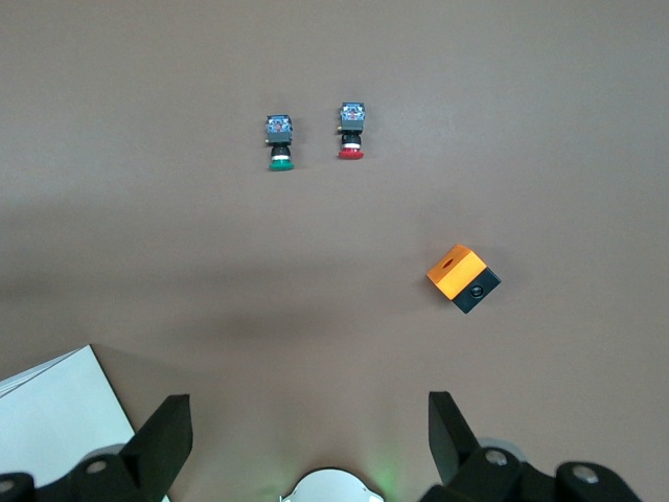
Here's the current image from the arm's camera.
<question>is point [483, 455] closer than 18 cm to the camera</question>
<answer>yes</answer>
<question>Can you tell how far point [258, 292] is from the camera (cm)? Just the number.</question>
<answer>67.3</answer>
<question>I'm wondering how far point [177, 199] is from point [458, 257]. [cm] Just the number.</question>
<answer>45.0</answer>
